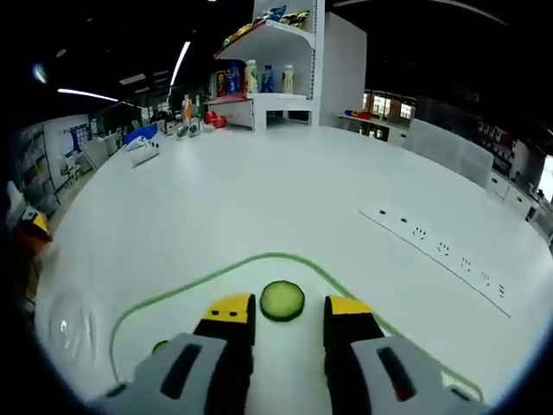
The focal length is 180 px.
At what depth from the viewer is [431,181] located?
0.36 m

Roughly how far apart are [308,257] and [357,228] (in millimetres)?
77

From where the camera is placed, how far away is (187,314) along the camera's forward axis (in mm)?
106

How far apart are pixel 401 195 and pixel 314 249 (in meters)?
0.22

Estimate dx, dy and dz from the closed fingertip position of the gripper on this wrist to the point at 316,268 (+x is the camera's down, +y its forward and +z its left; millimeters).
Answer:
(-3, 24, -15)

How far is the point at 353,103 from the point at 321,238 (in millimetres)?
3136

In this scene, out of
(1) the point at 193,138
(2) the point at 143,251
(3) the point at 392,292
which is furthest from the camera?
(1) the point at 193,138

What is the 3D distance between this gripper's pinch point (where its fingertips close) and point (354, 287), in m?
0.05

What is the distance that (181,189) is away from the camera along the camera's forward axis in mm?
276

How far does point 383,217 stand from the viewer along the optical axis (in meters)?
0.22

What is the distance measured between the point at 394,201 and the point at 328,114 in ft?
7.94

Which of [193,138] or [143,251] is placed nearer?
[143,251]

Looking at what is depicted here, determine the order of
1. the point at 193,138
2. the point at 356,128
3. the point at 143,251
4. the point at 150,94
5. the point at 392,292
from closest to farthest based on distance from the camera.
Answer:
the point at 392,292
the point at 143,251
the point at 193,138
the point at 356,128
the point at 150,94

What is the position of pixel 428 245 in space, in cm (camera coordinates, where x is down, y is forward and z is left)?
(4.6, 17.5, -17.9)

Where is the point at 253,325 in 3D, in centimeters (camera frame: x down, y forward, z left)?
(7.3, 9.7, 2.0)

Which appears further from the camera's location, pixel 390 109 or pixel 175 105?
pixel 175 105

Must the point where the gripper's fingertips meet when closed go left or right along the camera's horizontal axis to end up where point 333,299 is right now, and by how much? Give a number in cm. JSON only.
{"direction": "right", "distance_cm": 1.9}

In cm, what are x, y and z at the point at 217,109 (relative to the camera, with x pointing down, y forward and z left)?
(-59.8, 92.3, 41.3)

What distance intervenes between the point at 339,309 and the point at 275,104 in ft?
2.67

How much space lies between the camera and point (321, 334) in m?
0.10

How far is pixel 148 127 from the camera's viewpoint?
83.7 cm

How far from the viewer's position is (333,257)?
0.547 feet

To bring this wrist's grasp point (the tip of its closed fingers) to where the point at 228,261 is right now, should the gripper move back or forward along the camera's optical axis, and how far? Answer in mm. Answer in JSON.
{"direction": "forward", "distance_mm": 32}

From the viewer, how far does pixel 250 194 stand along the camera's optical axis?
26.6cm

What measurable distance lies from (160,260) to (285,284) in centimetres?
13.1

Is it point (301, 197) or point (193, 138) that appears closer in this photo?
point (301, 197)

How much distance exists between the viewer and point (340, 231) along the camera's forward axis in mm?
199
